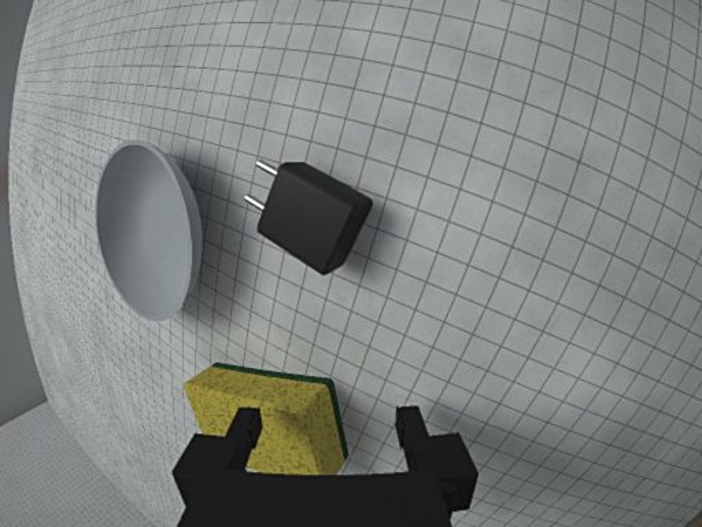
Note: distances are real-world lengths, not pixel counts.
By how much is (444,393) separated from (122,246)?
24.2cm

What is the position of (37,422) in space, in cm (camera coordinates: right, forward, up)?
(-76.1, 53.8, -38.4)

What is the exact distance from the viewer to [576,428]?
5.59 inches

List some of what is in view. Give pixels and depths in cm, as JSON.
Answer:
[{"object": "charger", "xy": [310, 214], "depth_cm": 14.6}, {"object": "sponge", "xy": [287, 413], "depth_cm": 16.6}, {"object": "bowl", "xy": [148, 229], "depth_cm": 22.3}]

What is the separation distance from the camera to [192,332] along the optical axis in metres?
0.234

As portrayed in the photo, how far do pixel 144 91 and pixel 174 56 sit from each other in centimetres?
3.9

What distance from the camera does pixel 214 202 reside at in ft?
0.643

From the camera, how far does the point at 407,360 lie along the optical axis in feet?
0.561

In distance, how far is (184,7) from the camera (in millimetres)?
173

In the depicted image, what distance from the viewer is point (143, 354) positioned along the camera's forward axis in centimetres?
27.7

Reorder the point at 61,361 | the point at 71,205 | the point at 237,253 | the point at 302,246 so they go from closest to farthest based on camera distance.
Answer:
the point at 302,246
the point at 237,253
the point at 71,205
the point at 61,361

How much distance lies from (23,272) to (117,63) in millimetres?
485

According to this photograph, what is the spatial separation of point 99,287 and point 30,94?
337mm

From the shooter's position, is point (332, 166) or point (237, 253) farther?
point (237, 253)

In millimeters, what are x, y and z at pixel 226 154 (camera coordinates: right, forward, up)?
(-71, 184, 62)

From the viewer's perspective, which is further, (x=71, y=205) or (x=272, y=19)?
(x=71, y=205)

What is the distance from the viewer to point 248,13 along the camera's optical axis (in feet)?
0.516

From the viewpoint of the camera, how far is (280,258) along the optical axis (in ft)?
0.611
